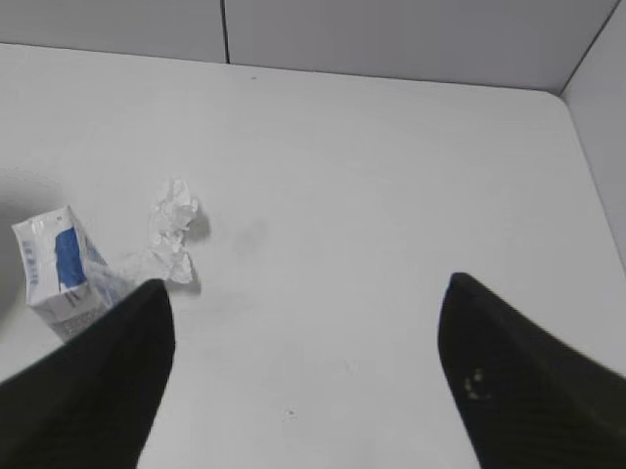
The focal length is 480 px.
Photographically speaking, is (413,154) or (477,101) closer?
(413,154)

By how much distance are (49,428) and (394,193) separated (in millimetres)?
422

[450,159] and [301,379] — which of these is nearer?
[301,379]

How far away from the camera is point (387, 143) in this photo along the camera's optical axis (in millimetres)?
506

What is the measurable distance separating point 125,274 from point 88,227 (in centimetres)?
6.3

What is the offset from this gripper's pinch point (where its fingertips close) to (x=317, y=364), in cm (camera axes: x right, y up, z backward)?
(0.3, -9.0, -25.1)

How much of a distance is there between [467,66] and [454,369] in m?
0.501

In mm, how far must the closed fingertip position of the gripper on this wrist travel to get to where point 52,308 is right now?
231

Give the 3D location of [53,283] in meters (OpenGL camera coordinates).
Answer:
(-0.158, -0.041, -0.292)

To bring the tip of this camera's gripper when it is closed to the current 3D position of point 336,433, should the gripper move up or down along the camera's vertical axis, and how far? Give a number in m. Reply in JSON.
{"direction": "down", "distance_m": 0.130}

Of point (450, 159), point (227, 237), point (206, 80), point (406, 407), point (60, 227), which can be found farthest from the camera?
point (206, 80)

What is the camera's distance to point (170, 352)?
0.119m

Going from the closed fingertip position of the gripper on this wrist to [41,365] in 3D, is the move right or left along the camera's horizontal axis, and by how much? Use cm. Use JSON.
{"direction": "left", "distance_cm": 4.5}

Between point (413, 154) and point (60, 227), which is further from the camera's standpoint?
point (413, 154)

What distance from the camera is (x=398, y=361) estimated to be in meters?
0.377

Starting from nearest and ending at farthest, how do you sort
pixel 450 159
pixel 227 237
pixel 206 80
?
pixel 227 237, pixel 450 159, pixel 206 80

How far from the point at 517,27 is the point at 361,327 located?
0.356 metres

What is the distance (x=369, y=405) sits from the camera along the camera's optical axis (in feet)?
1.174

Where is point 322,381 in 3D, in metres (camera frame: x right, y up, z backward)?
(0.005, -0.126, -0.365)

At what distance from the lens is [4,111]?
0.506 m

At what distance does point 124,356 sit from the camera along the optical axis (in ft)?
0.303

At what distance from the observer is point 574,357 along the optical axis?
0.270ft

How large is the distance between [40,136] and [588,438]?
0.541m

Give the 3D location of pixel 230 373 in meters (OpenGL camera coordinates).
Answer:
(-0.064, -0.120, -0.366)

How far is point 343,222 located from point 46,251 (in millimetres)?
243

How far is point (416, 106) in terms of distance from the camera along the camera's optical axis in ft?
1.771

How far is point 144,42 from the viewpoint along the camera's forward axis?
21.72 inches
